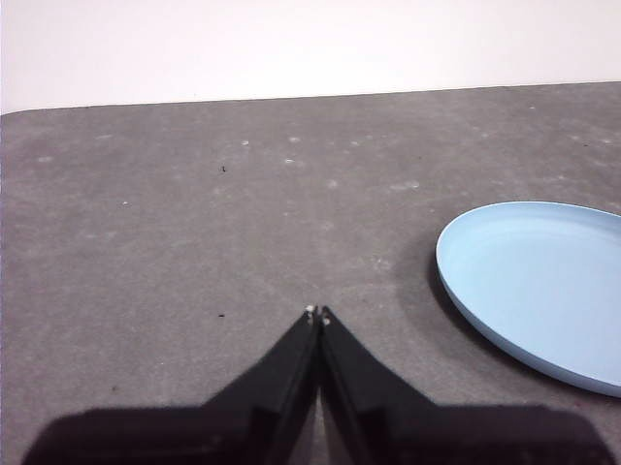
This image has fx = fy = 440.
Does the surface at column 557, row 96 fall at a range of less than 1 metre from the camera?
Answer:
Yes.
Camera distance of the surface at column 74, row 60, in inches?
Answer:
Around 26.1 inches.
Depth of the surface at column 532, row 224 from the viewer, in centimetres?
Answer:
38.3 centimetres or so.
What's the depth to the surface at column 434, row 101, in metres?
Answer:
Somewhere near 0.735 metres.
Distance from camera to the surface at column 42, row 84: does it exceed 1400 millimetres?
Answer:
No.
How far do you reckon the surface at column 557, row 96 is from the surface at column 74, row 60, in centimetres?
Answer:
My estimate is 78.2 centimetres.
